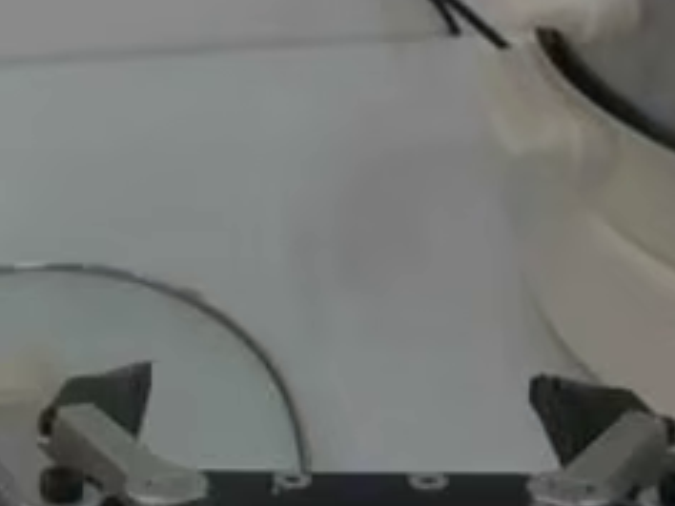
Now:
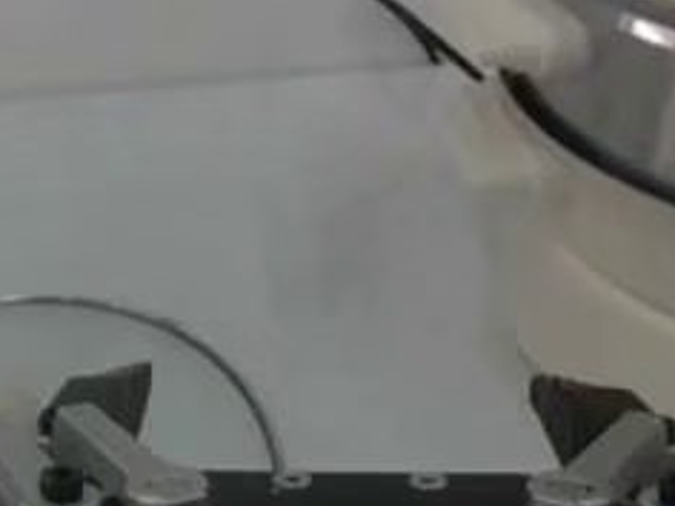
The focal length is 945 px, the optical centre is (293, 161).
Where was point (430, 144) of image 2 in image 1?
[451, 117]
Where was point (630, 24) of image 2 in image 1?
out of view
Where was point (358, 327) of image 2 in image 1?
[381, 299]
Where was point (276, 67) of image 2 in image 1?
[293, 37]
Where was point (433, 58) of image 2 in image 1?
[453, 28]
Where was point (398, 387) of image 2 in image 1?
[423, 361]
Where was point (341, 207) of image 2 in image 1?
[361, 178]
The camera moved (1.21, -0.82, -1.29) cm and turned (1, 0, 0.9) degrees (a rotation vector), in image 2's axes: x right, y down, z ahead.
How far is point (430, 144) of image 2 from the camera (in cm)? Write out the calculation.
Match in image 1: (451, 117)
Lens distortion: small
Without the rotation = (451, 117) rotated by (-1, 0, -0.9) degrees = (450, 131)
Disparity in x = 450 − 430 = 20 px
Pixels from centre = 450 − 293 = 157 px
Depth = (focal length × move right − pixels from centre × move ahead) / disparity = (945 × 1.21 − 157 × (-1.29)) / 20 = (1143.45 − (-202.53)) / 20 = 1345.98 / 20 = 67.3 cm
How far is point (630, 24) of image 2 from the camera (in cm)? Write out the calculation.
Match in image 1: out of view, so can't triangulate
Depth by eye ≈ 34.3 cm
